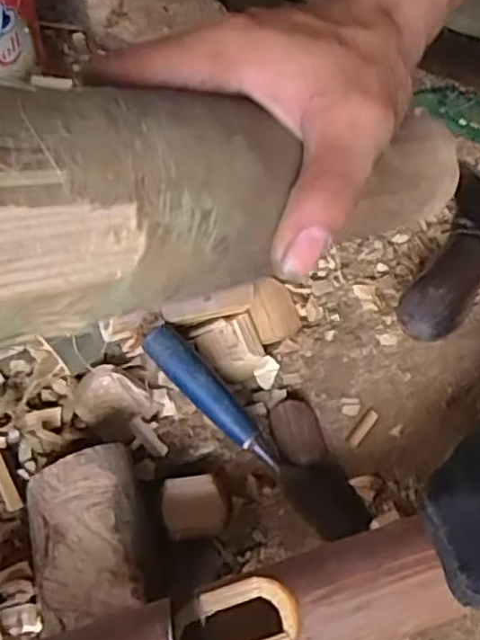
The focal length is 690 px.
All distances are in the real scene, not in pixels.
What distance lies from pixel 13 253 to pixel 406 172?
0.654 ft

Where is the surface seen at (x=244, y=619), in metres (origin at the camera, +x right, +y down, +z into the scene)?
(0.002, 0.151, 0.359)

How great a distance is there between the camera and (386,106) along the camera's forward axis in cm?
23.7

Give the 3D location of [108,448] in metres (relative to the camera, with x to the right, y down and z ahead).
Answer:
(-0.082, 0.079, 0.429)

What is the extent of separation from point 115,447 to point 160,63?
26.4 centimetres

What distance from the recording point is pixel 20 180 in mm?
156

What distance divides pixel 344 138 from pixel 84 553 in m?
0.288

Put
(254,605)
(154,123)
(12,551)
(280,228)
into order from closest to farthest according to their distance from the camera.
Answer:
(154,123) < (280,228) < (254,605) < (12,551)

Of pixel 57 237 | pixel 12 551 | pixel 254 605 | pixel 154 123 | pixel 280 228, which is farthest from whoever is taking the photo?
pixel 12 551

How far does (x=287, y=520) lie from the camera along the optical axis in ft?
1.526

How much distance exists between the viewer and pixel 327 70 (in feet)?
0.772

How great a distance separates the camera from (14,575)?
16.92 inches

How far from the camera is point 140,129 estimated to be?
19.1 cm

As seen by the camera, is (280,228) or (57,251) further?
(280,228)

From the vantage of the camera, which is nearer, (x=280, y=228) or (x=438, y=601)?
(x=280, y=228)

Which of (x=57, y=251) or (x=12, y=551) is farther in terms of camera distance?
(x=12, y=551)

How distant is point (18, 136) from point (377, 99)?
12.8cm

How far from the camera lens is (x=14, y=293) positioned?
0.535 ft

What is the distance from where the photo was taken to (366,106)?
0.233m

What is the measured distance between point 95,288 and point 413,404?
37.0 cm

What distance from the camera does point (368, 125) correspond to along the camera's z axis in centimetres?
23.3

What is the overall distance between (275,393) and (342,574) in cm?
16.1

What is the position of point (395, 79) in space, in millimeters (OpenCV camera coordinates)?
(55, -85, 243)
